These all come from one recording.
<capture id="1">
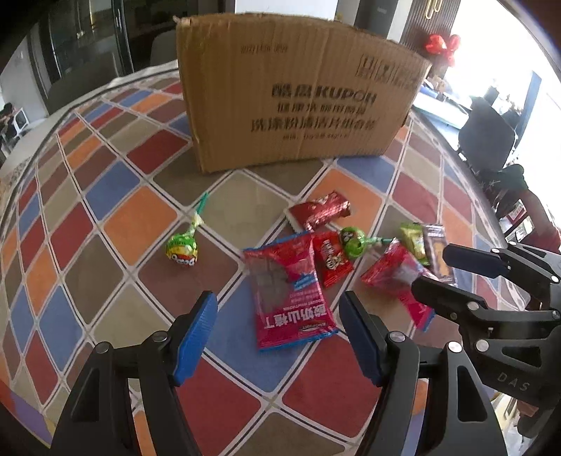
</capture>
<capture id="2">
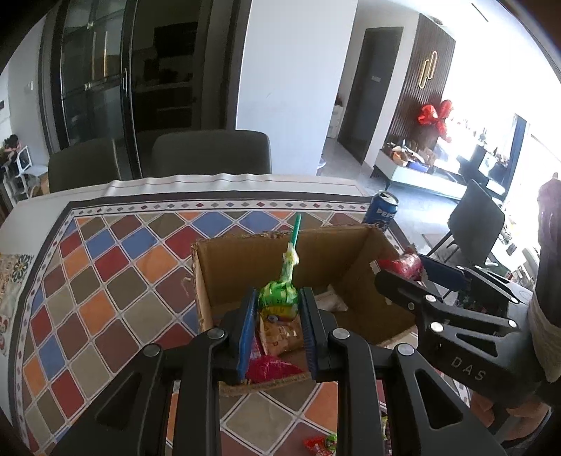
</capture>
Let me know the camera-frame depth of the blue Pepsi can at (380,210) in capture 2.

42.4 centimeters

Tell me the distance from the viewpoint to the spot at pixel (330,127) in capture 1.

18.7 centimeters

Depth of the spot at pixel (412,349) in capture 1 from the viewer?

6.1 centimeters

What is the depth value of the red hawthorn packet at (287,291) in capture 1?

14.7 centimeters

